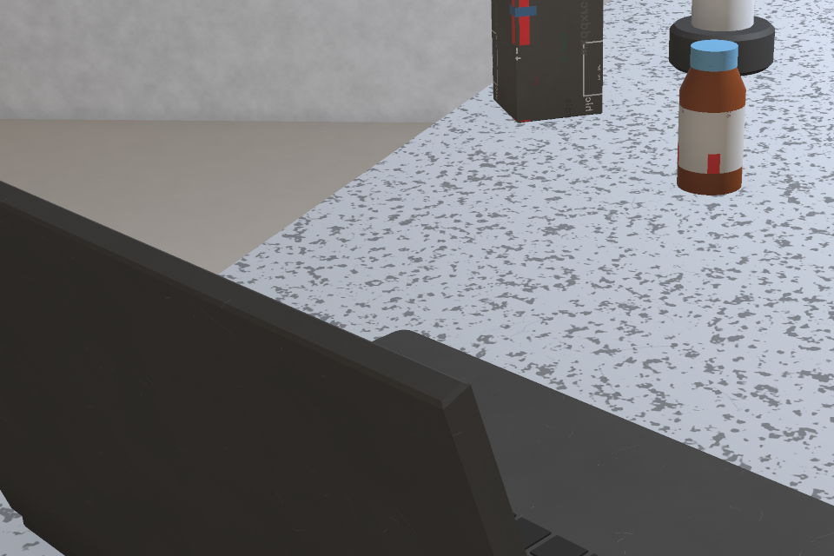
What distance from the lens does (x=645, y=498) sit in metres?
0.605

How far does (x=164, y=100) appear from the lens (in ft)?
11.836

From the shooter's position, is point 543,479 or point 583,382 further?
point 583,382

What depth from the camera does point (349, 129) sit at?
3.493m

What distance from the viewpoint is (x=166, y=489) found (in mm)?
444

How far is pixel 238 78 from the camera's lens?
3.553 meters

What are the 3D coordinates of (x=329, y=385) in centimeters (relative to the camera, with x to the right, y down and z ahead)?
(-1.9, 2.3, 31.1)

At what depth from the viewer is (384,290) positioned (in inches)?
33.10

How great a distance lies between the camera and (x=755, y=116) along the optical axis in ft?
3.637

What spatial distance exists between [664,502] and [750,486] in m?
0.039

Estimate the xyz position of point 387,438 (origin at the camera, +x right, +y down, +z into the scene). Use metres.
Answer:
(-0.006, 0.034, 0.306)

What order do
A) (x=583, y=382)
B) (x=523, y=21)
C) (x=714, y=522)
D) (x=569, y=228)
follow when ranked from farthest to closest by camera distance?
(x=523, y=21)
(x=569, y=228)
(x=583, y=382)
(x=714, y=522)

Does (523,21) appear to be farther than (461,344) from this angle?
Yes

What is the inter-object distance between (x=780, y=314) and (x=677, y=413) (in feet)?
0.419

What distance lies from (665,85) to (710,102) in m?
0.265

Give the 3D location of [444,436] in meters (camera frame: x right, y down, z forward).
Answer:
(0.005, 0.031, 0.286)

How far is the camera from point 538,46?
1099 mm

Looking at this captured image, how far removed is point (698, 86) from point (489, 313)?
0.239m

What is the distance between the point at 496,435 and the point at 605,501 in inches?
2.82

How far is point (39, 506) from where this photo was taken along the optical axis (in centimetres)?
58.6

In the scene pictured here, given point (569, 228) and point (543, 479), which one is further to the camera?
point (569, 228)

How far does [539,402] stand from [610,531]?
11.1cm

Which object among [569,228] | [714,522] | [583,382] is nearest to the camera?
[714,522]
